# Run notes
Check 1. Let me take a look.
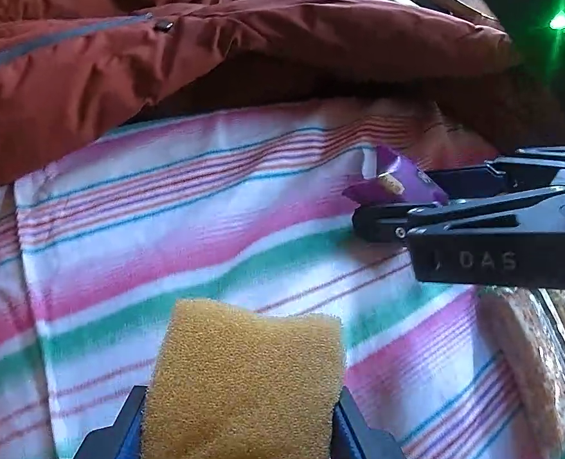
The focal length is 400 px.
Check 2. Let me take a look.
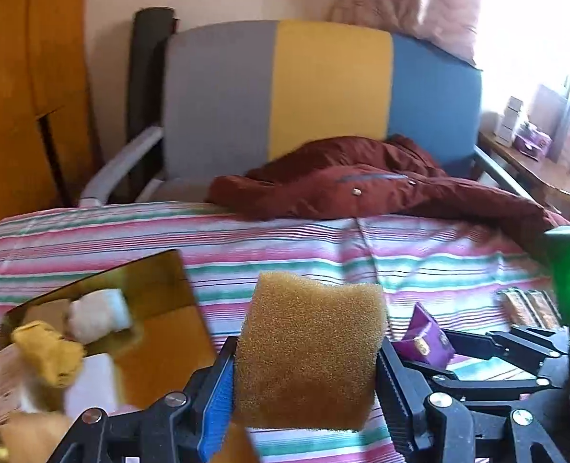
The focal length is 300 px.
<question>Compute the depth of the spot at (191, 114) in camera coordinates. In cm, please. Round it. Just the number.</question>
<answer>90</answer>
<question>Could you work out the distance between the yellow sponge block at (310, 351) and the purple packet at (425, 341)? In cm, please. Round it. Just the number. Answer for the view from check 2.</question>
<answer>12</answer>
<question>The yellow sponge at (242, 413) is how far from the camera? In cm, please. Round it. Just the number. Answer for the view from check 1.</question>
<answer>9</answer>
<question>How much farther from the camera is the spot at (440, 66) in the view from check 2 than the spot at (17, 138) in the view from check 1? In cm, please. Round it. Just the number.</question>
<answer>64</answer>
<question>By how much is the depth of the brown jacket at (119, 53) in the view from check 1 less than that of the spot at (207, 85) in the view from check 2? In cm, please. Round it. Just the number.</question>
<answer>67</answer>
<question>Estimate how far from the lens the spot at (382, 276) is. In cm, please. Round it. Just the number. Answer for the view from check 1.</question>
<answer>19</answer>
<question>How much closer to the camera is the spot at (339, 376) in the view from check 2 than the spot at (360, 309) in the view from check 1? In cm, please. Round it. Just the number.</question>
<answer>8</answer>
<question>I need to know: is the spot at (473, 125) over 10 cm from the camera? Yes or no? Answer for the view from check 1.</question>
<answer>yes</answer>
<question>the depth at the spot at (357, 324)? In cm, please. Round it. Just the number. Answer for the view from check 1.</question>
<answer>17</answer>
